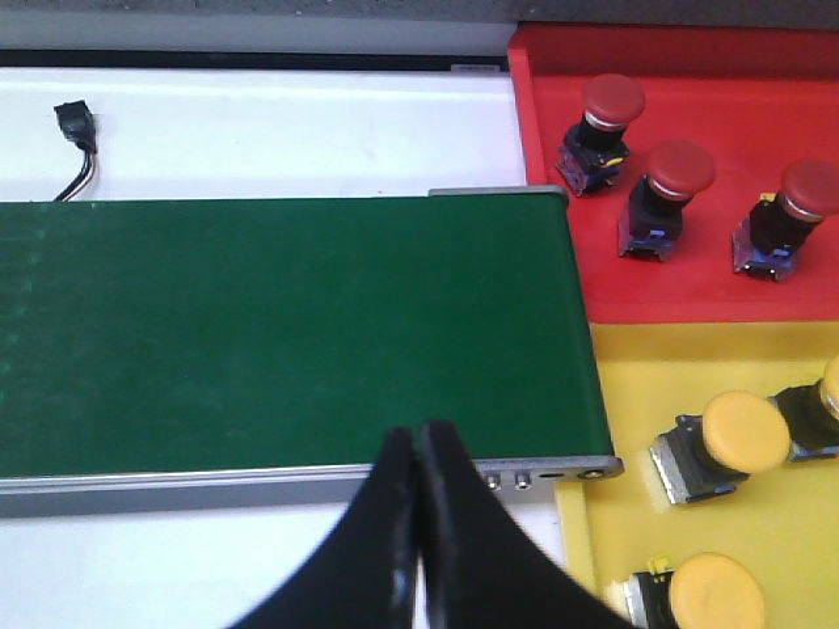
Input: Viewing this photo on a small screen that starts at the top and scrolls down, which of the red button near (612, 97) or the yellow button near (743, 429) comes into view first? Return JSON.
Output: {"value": "the red button"}
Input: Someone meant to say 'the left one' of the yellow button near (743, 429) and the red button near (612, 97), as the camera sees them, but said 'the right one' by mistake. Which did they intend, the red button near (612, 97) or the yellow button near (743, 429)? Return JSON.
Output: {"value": "the red button"}
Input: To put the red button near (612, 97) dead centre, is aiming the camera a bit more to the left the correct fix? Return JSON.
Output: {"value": "no"}
